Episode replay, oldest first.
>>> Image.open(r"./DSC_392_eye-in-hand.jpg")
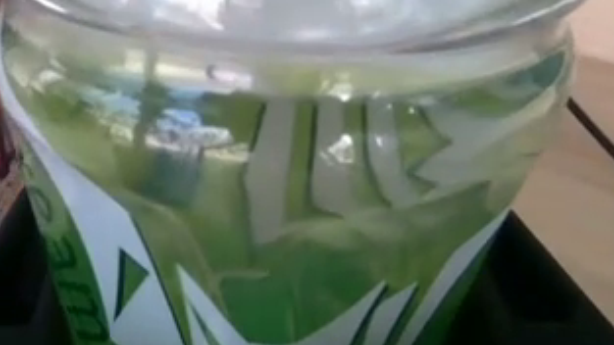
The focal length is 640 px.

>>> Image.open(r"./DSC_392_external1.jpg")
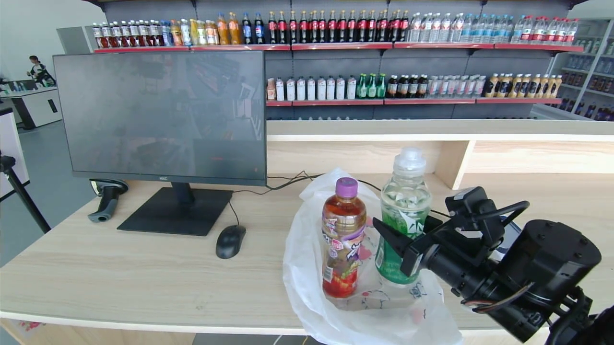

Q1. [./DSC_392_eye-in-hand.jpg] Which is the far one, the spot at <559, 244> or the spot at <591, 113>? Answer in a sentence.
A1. In terms of distance to the camera, between the spot at <559, 244> and the spot at <591, 113> the larger belongs to the spot at <591, 113>.

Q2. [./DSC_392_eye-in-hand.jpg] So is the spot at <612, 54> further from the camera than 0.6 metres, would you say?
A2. No.

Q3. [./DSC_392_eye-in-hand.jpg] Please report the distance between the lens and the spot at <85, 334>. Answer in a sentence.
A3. The spot at <85, 334> appears at a camera distance of 0.080 metres.

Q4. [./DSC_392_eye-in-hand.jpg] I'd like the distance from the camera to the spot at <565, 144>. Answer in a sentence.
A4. The range from the camera to the spot at <565, 144> is 0.394 metres.

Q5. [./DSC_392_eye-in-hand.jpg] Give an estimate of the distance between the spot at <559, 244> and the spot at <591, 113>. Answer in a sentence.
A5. The vector from the spot at <559, 244> to the spot at <591, 113> has a length of 0.130 metres.

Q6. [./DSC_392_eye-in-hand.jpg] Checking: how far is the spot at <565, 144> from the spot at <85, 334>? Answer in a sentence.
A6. distance from the spot at <565, 144> to the spot at <85, 334> is roughly 0.361 metres

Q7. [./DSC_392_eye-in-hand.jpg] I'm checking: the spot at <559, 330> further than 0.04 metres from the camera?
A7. Yes.

